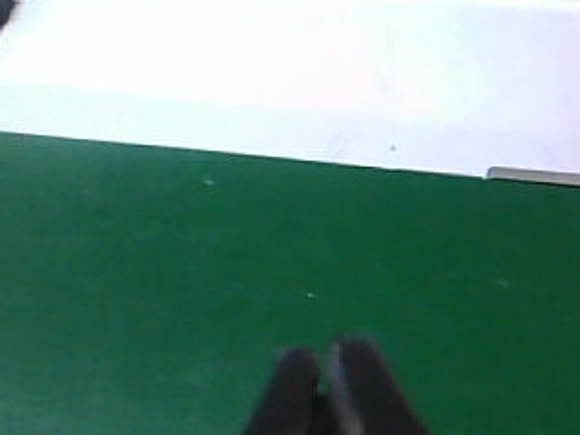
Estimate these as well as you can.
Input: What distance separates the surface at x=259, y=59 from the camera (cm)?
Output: Somewhere near 45.1cm.
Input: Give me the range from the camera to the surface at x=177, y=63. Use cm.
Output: Close to 45.0cm.
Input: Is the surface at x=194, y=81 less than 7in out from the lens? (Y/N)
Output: N
